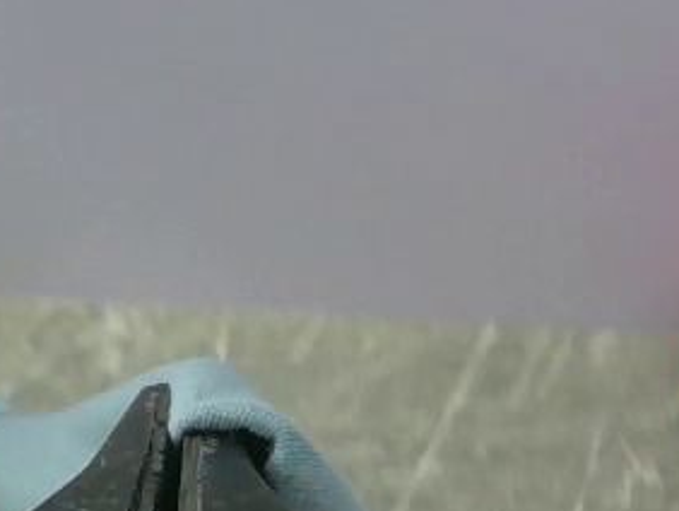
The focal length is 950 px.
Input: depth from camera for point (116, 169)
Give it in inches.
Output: 32
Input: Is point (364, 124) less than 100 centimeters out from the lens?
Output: yes
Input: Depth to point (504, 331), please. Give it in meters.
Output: 0.83
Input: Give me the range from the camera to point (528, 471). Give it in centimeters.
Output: 73
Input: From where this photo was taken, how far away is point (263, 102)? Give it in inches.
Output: 29
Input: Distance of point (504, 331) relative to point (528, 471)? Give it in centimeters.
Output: 14
